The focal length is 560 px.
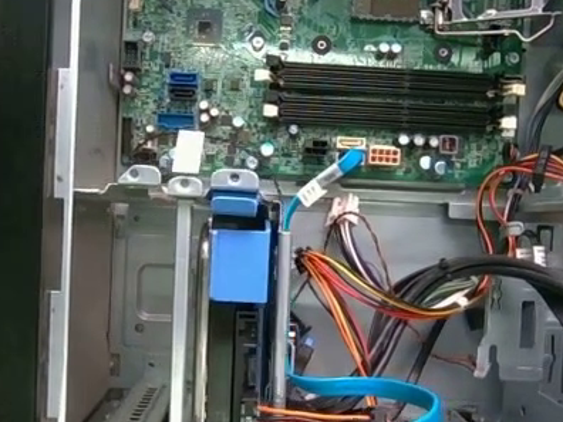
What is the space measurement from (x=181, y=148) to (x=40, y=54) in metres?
0.11

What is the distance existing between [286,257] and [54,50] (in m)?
0.11

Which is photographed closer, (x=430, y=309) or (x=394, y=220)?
(x=430, y=309)

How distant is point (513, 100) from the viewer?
34.9 cm

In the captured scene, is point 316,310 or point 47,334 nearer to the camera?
point 47,334

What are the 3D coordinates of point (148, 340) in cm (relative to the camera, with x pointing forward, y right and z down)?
(35.7, -8.5, 8.3)

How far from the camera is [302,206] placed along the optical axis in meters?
0.36

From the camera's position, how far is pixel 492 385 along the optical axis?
367 millimetres

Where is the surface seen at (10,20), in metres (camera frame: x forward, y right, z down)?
(0.187, -0.090, -0.063)

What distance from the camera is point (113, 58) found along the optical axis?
33.1cm

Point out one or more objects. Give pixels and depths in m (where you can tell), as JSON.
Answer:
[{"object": "disk", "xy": [240, 358], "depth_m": 0.210}, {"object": "cables", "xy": [387, 300]}]

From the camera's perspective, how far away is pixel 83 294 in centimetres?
29.3

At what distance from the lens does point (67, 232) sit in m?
0.19

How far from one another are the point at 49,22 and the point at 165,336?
0.22 meters

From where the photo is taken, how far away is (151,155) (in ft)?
1.11

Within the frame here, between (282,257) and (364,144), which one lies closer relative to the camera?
(282,257)

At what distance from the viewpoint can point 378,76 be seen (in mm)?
347

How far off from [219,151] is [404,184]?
0.12 m
